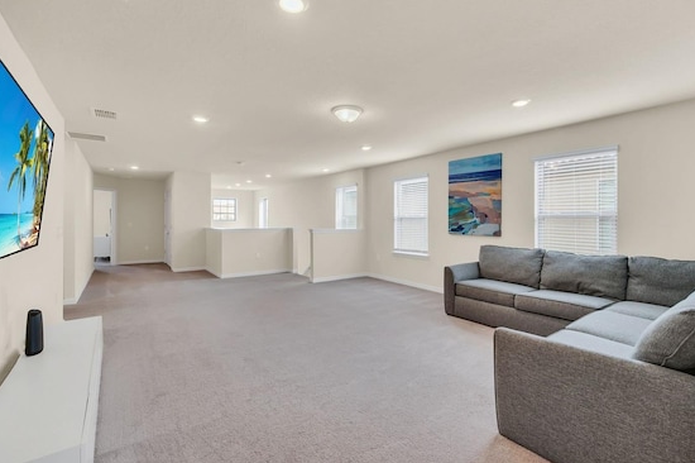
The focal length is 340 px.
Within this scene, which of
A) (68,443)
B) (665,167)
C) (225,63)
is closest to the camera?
(68,443)

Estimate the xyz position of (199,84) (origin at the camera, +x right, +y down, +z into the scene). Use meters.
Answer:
(-1.23, -1.23, 2.80)

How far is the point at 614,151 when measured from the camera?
3.62 m

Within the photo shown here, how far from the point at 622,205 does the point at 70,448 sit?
15.4 feet

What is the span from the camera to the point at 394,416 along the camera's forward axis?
220 cm

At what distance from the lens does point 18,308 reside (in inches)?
82.4

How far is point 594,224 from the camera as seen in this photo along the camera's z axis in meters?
3.83

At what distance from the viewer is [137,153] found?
18.9 ft

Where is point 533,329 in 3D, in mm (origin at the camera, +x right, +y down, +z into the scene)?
(1900, 989, 3425)

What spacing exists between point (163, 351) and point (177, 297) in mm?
2374

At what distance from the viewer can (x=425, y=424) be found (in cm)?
211

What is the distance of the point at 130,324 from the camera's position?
13.4 feet

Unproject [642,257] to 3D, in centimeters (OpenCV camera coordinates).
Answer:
(291, 25, 326)

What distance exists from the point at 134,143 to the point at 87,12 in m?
3.59

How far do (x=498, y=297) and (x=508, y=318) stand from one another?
0.77 ft

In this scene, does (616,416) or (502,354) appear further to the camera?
(502,354)

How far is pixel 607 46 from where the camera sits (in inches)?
84.2

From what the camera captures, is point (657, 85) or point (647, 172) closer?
point (657, 85)

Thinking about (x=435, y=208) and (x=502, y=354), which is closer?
(x=502, y=354)

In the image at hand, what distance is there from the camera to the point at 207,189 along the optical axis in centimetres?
845

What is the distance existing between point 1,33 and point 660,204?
534 centimetres

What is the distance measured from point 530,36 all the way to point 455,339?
2771 mm

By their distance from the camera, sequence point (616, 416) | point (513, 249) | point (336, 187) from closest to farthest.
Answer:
point (616, 416) < point (513, 249) < point (336, 187)
